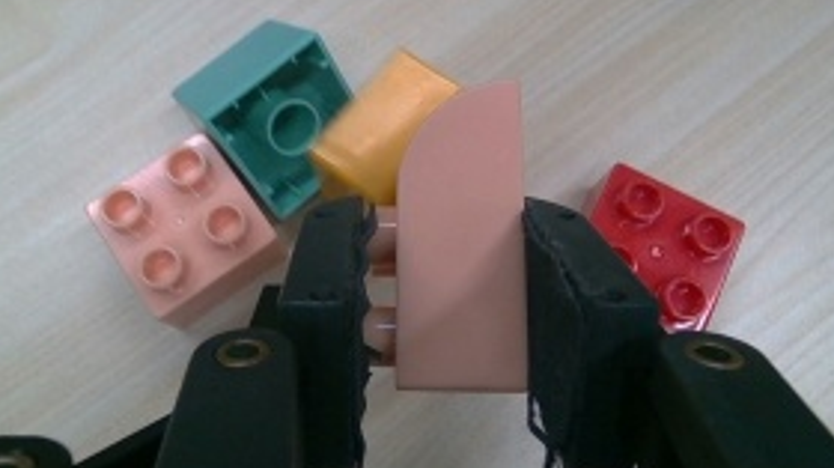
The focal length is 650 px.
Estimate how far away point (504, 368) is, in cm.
9.3
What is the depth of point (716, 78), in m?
0.173
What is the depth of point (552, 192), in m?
0.164
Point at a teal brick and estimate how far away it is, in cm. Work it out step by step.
Position in the image: (263, 96)
Opposite edges: (228, 156), (335, 66)
Size in pixels = sqrt((335 - 228)^2 + (156 - 66)^2) = 140 px
Actual size ≈ 3.1 cm
Distance = focal length * actual size / size in pixels = 650 * 3.1 / 140 = 14.4 cm
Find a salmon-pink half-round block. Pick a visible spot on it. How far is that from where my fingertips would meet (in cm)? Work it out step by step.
Where the fingertips would meet: at (439, 263), depth ≈ 11.4 cm
Salmon-pink half-round block: at (460, 180), depth ≈ 9.9 cm
Forward = object depth - fingertip depth = 9.9 - 11.4 = -1.5 cm
Right of the fingertips ≈ 0.2 cm
Down from the fingertips ≈ -1.4 cm
Total distance = sqrt(forward^2 + right^2 + down^2) = sqrt((-1.5)^2 + 0.2^2 + (-1.4)^2) = 2.1 cm
